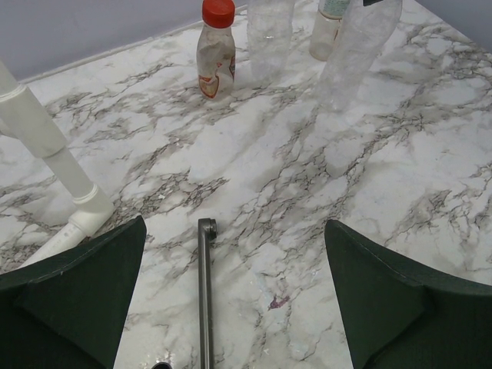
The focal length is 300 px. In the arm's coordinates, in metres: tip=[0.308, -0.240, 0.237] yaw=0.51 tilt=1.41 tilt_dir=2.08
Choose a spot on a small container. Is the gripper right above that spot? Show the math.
Small container: pixel (216, 50)
Where the gripper would land: (236, 305)
Offset right in the picture ≈ -0.033 m
Offset up in the picture ≈ 0.311 m
Picture right, in the arm's axes = (cos(yaw), sin(yaw)) = (cos(0.51), sin(0.51)) = (0.873, 0.488)
Picture up, in the arm's axes = (-sin(yaw), cos(yaw)) = (-0.488, 0.873)
Move = offset right · picture right + offset up · picture up = -0.033 · (0.873, 0.488) + 0.311 · (-0.488, 0.873) = (-0.181, 0.255) m
New position = tip + move = (0.308, -0.240) + (-0.181, 0.255) = (0.127, 0.015) m
Length of the move = √((-0.181)² + 0.255²) = 0.313 m
Lined up (within 0.02 m)? 0.313 ≥ 0.02, so no
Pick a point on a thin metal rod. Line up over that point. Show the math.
Thin metal rod: pixel (207, 226)
Where the gripper would land: (236, 305)
Offset right in the picture ≈ -0.035 m
Offset up in the picture ≈ 0.084 m
Picture right, in the arm's axes = (cos(yaw), sin(yaw)) = (cos(0.51), sin(0.51)) = (0.873, 0.488)
Picture up, in the arm's axes = (-sin(yaw), cos(yaw)) = (-0.488, 0.873)
Move = offset right · picture right + offset up · picture up = -0.035 · (0.873, 0.488) + 0.084 · (-0.488, 0.873) = (-0.072, 0.056) m
New position = tip + move = (0.308, -0.240) + (-0.072, 0.056) = (0.236, -0.184) m
Length of the move = √((-0.072)² + 0.056²) = 0.091 m
Lined up before the move (within 0.02 m)? 0.091 ≥ 0.02, so no
